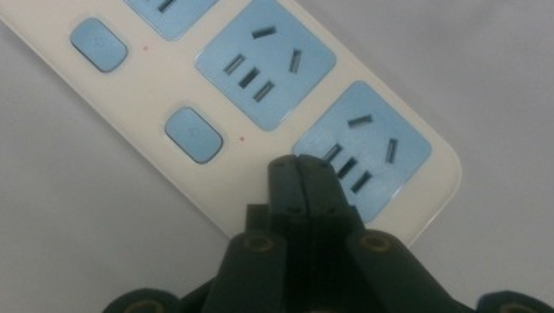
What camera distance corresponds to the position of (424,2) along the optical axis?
155 mm

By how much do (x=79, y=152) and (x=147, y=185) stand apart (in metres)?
0.029

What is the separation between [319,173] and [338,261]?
2.2 centimetres

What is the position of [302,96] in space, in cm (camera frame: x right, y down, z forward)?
(0.8, -1.9, 11.5)

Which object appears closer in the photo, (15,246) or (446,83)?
(15,246)

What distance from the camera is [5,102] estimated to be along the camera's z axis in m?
0.136

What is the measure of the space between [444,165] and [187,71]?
0.088m

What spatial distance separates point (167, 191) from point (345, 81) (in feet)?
0.256

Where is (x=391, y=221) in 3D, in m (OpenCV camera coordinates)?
(0.036, 0.021, 0.114)

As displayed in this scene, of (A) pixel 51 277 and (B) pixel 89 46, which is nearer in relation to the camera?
(B) pixel 89 46

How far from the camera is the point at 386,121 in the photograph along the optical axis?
0.383 feet

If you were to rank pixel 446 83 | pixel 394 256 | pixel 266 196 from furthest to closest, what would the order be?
pixel 446 83, pixel 266 196, pixel 394 256

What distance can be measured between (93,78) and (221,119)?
1.68 inches

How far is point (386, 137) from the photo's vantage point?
0.116 m

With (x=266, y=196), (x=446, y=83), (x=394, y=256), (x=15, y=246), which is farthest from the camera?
(x=446, y=83)

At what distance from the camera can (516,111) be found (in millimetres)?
155

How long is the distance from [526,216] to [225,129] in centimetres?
13.0

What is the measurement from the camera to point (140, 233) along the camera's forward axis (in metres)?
0.136

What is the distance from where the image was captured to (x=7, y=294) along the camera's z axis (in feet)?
0.427

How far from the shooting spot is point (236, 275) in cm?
6.1

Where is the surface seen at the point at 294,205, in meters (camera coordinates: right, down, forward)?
(0.004, 0.011, 0.078)

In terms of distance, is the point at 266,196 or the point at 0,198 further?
the point at 0,198

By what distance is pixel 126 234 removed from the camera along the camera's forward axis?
13.6cm
